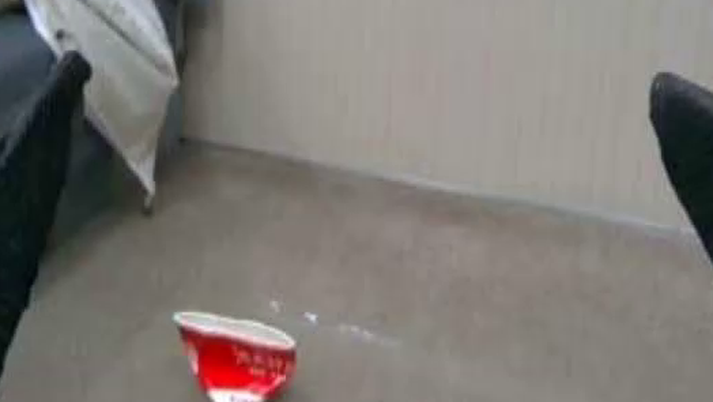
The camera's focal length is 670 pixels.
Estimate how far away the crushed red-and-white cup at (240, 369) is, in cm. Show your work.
Physical span ≈ 13.1 cm
Opposite edges: (188, 361), (292, 377)
Span in the image = √((292 - 188)² + (377 - 361)²) = 105 px
Depth = focal length × physical span / span in the image = 670 × 13.1 / 105 = 83.6 cm
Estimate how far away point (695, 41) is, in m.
1.105
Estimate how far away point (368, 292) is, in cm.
102.1
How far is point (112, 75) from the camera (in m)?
1.080
